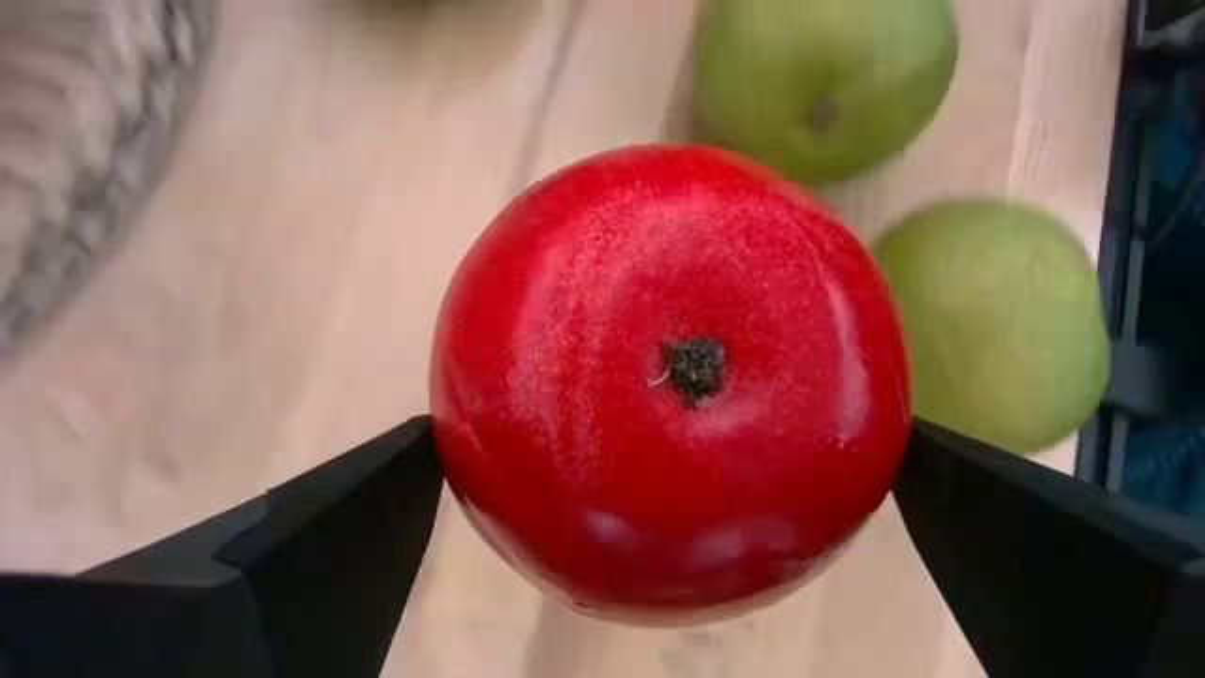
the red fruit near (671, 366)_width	7 centimeters
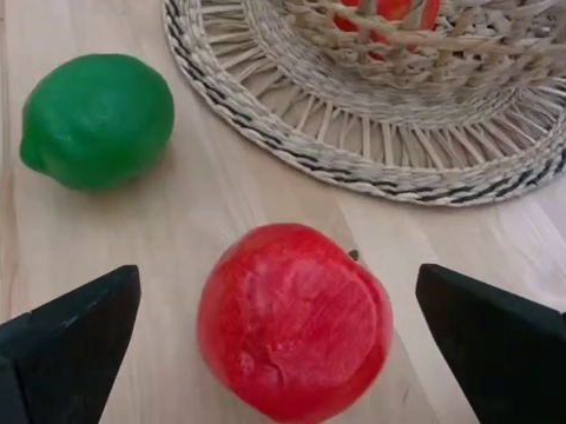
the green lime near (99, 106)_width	7 centimeters
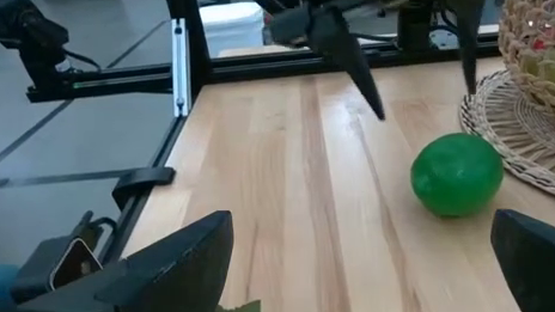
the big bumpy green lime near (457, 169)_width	7 centimeters
